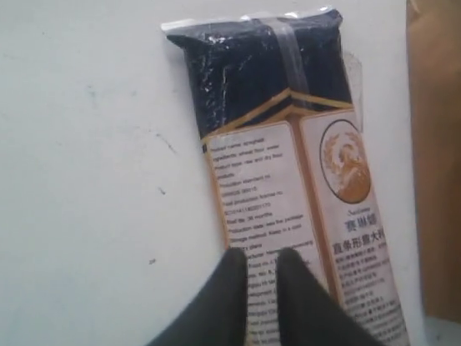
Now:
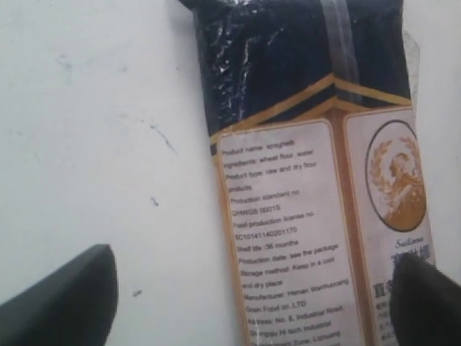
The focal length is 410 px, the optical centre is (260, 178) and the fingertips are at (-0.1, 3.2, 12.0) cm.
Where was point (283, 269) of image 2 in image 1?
[262, 235]
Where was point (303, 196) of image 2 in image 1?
[274, 179]
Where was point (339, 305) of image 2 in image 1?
[307, 260]
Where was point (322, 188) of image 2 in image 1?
[288, 172]
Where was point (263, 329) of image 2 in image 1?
[250, 282]
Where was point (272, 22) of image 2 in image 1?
[241, 54]
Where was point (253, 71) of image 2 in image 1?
[229, 89]
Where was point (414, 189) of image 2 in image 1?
[359, 171]
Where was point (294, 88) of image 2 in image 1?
[261, 100]
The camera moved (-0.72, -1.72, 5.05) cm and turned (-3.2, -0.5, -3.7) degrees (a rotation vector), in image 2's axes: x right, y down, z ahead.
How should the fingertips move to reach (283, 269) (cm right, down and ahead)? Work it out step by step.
Match in image 1: (262, 235)
Lens distortion: small
Corrected for the turn = (262, 235) rotated by (3.2, 0.5, 3.7) degrees = (263, 212)
Shift in y = 212 - 269 = -57 px
Pixels from centre = 212 - 178 = 34 px
Depth = (focal length * move down - pixels from centre * move ahead) / shift = (410 * (-1.72) - 34 * 5.05) / (-57) = (-705.2 - 171.7) / (-57) = -876.9 / (-57) = 15.4 cm
Right of the camera = (x - centre x) * depth / focal length = (283 - 260) * 15.4 / 410 = 0.9 cm
Down from the camera = (y - centre y) * depth / focal length = (269 - 178) * 15.4 / 410 = 3.4 cm
Offset = (right, down, depth) - fingertips = (0.9, 3.4, 15.4) - (-0.1, 3.2, 12.0) = (1.0, 0.2, 3.4) cm
Is that point where the fingertips would close? no
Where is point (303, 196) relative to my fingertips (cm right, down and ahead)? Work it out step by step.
Match in image 1: (274, 179)
Lens distortion: small
Corrected for the turn = (274, 179) rotated by (3.2, 0.5, 3.7) degrees = (278, 157)
Shift in y = 157 - 196 = -39 px
Pixels from centre = 157 - 178 = -21 px
Depth = (focal length * move down - pixels from centre * move ahead) / shift = (410 * (-1.72) - (-21) * 5.05) / (-39) = (-705.2 - (-106.05)) / (-39) = -599.15 / (-39) = 15.4 cm
Right of the camera = (x - centre x) * depth / focal length = (303 - 260) * 15.4 / 410 = 1.6 cm
Down from the camera = (y - centre y) * depth / focal length = (196 - 178) * 15.4 / 410 = 0.7 cm
Offset = (right, down, depth) - fingertips = (1.6, 0.7, 15.4) - (-0.1, 3.2, 12.0) = (1.7, -2.5, 3.4) cm
Is that point where the fingertips would close? no
